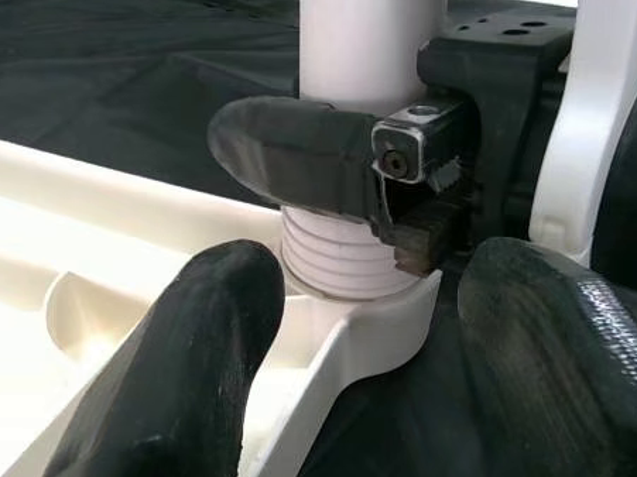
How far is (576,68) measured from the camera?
0.101m

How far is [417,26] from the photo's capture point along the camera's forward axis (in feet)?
0.426

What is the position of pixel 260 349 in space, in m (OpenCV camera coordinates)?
(-0.010, 0.018, 0.095)

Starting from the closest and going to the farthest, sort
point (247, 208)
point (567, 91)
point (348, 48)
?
point (567, 91), point (348, 48), point (247, 208)

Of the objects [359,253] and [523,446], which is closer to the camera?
[523,446]

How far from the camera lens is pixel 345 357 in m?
0.163

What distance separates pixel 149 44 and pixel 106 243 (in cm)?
25.4

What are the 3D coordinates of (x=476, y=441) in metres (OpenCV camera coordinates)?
(0.044, 0.057, 0.160)

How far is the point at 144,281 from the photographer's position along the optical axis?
0.184m

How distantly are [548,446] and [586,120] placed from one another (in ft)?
0.194

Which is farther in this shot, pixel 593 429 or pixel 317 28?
pixel 317 28

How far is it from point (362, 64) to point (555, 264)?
2.82 inches

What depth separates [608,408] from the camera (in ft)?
0.193

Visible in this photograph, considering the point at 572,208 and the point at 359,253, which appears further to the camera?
the point at 359,253

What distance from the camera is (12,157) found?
216mm

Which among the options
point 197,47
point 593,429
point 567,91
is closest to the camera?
point 593,429

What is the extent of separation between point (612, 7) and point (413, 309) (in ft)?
0.311

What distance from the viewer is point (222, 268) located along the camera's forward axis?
8.4cm

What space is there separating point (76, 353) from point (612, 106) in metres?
0.160

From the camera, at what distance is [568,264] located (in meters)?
0.082

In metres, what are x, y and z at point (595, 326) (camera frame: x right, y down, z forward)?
(0.032, 0.010, 0.065)

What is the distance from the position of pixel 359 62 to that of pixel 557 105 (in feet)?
0.153

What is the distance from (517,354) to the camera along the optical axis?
79mm
